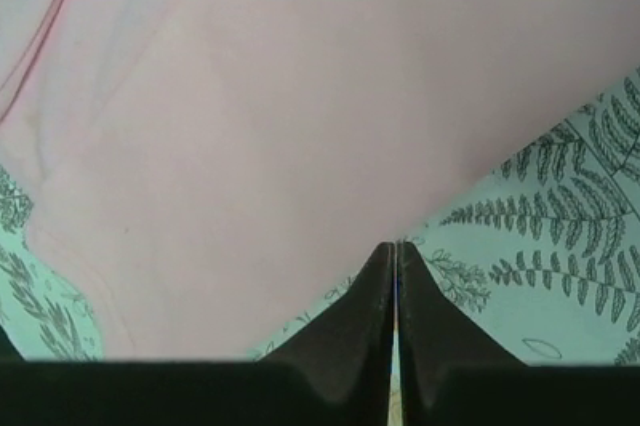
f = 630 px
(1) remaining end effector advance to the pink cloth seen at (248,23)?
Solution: 3.3 inches.
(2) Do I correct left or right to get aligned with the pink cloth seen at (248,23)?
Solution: Left.
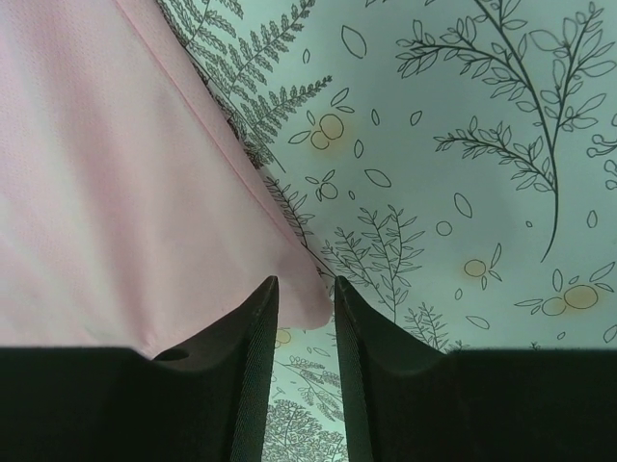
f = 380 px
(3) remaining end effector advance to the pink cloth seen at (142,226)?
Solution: 1.2 inches.
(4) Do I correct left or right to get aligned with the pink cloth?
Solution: Left.
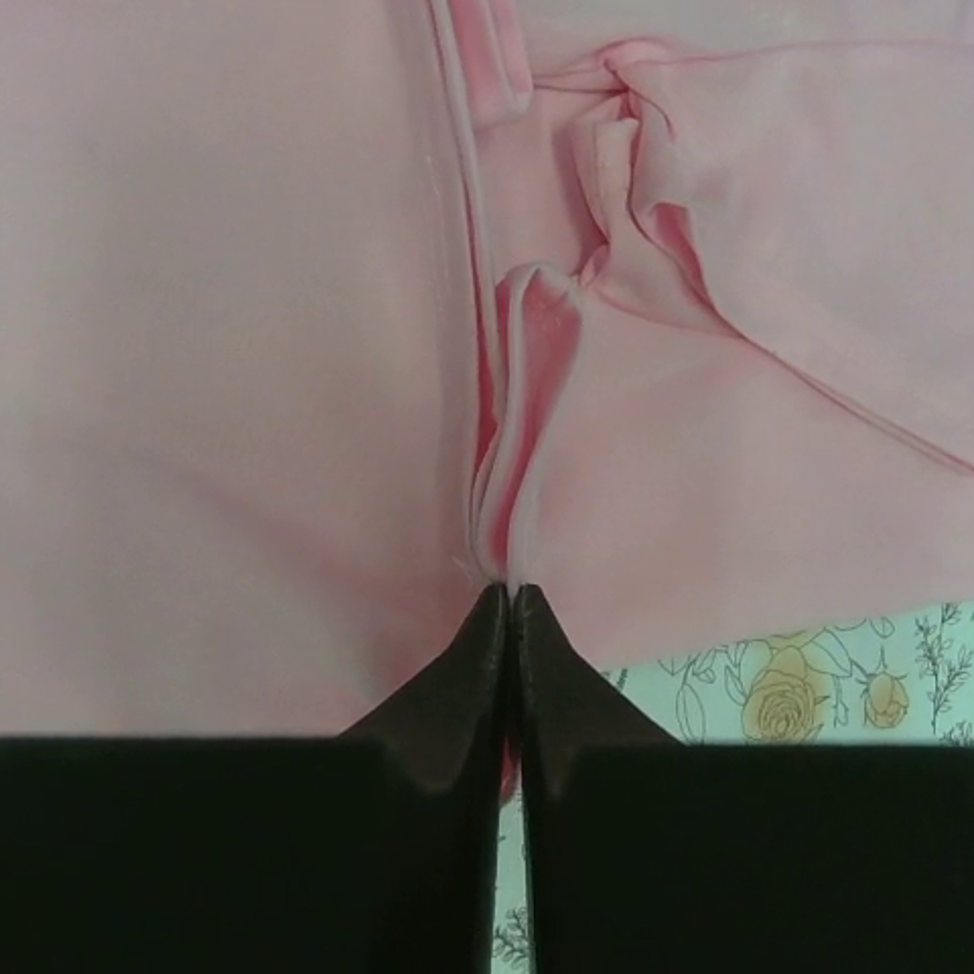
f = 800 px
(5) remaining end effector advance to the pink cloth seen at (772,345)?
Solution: 3.8 inches.
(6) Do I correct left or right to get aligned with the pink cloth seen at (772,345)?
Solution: Right.
